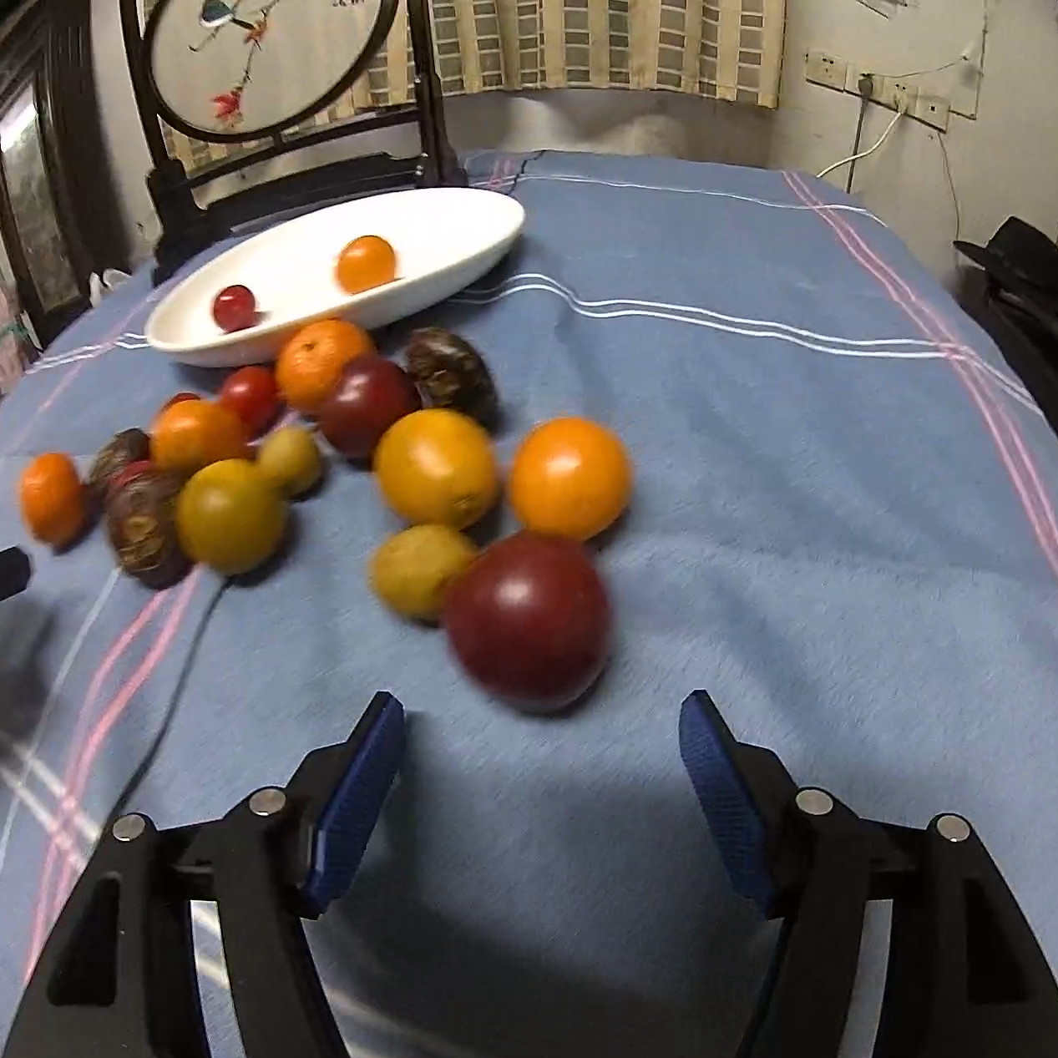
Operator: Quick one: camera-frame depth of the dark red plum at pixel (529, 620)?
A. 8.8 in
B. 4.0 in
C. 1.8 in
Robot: B. 4.0 in
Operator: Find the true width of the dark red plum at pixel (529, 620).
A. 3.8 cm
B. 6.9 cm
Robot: A. 3.8 cm
